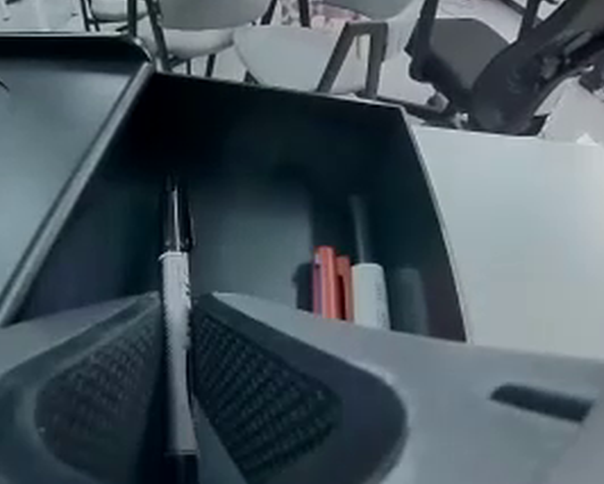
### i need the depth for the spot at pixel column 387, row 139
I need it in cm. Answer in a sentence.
In this image, the depth of the spot at pixel column 387, row 139 is roughly 17.0 cm.

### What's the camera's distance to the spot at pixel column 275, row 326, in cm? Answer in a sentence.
Along the camera's viewing axis, the spot at pixel column 275, row 326 is 8.4 cm out.

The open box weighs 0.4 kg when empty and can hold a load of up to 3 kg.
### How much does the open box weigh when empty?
0.4 kg

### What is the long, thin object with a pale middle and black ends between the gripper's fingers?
A pen or marker

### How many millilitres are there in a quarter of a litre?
There are 250 millilitres in a quarter of a litre.

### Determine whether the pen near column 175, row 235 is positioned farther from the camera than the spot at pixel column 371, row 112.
no

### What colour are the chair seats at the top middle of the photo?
White or light grey

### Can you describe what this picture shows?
A gripper holds a pen or marker over an open dark box with a few more pens or markers inside, with chairs in the background.

